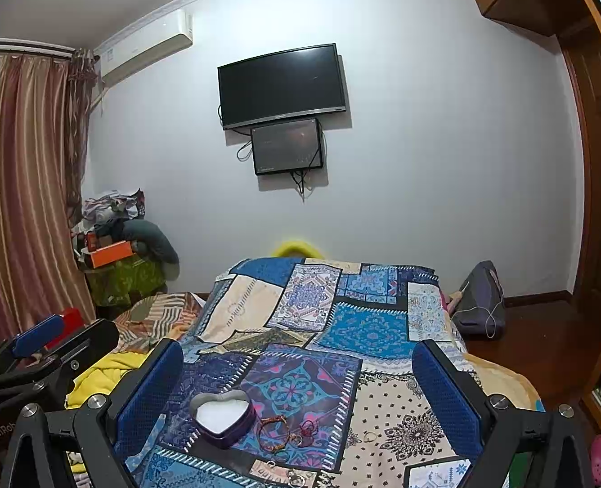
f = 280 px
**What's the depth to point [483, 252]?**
148 cm

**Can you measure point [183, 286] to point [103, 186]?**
112 cm

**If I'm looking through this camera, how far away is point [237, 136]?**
160 cm

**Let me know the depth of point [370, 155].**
149 cm

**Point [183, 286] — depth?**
193 cm

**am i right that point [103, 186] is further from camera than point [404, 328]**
Yes

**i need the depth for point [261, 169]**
154 cm

